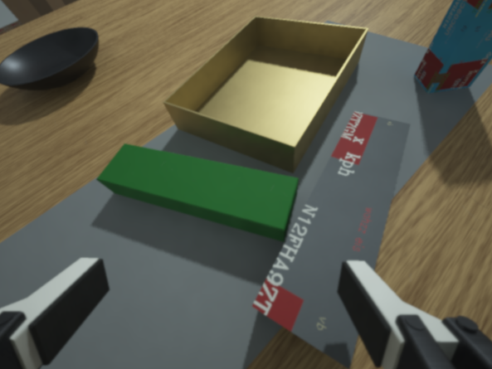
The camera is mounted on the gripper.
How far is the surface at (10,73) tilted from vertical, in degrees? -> 40
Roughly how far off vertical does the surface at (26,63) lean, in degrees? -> 46
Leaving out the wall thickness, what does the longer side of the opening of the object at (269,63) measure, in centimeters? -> 17.5
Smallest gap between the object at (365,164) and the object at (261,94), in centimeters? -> 2.2
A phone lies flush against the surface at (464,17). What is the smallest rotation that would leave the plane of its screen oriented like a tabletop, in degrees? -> 90
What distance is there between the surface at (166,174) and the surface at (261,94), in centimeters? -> 14.6
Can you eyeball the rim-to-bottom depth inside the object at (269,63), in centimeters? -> 3.3
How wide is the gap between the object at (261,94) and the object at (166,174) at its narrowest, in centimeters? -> 2.0
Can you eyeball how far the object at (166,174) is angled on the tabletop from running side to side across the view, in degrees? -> 20
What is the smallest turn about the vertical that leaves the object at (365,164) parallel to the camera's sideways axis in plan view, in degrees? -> 59
